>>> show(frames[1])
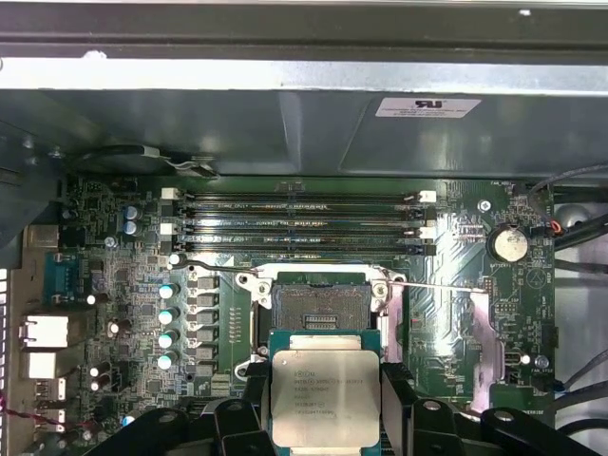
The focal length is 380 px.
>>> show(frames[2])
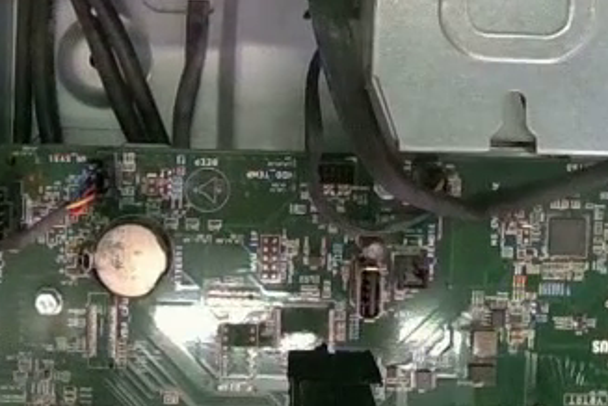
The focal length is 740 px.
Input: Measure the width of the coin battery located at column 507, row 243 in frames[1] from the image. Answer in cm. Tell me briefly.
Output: My estimate is 2.4 cm.
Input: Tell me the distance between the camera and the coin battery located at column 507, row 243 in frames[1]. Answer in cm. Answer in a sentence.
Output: The coin battery located at column 507, row 243 in frames[1] sits about 22.5 cm away.
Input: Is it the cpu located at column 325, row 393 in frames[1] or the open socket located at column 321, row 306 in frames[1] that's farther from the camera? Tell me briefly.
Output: The open socket, it's more distant.
